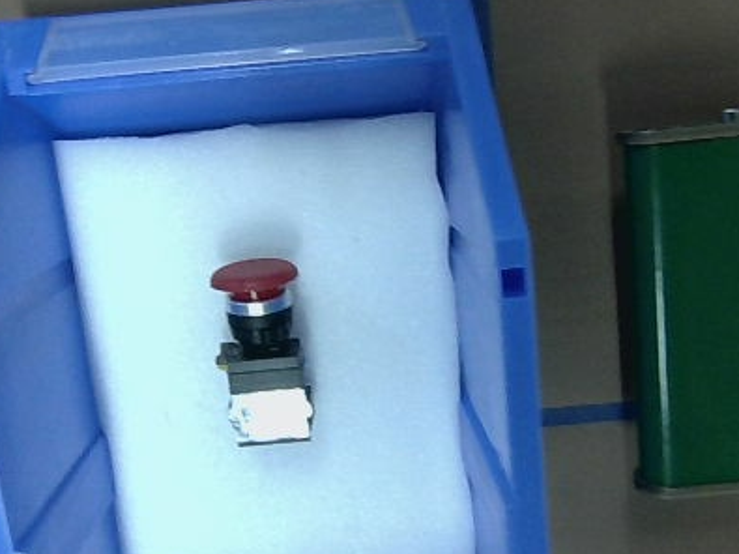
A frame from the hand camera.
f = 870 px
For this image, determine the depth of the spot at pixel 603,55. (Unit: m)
Approximately 0.415 meters
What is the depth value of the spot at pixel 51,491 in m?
Approximately 0.349 meters
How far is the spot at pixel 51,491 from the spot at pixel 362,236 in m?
Approximately 0.169 meters
